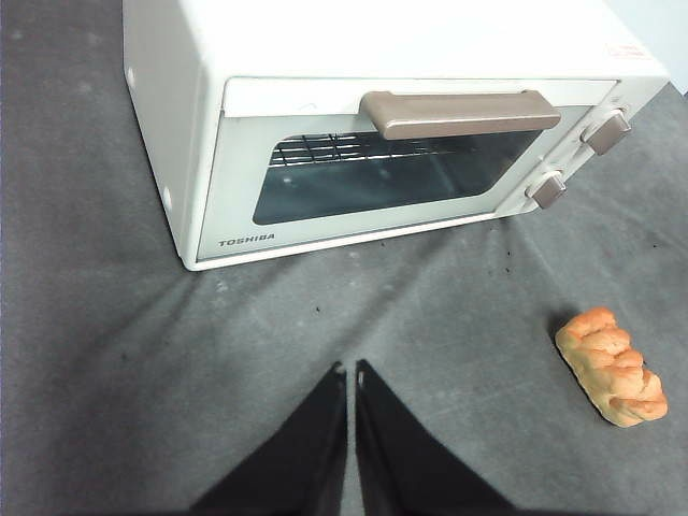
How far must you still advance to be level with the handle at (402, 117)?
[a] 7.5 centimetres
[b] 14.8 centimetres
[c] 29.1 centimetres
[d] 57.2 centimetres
b
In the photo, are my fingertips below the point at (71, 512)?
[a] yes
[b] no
b
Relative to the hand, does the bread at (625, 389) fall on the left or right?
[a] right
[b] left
a
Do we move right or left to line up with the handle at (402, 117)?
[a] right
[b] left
a
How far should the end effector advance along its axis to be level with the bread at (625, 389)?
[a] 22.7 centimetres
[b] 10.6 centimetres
a
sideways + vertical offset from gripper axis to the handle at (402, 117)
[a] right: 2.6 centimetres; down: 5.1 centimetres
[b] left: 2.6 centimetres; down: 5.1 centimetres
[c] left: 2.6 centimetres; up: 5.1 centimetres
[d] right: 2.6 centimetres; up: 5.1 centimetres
d
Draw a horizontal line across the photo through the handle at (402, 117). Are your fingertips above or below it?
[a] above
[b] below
b
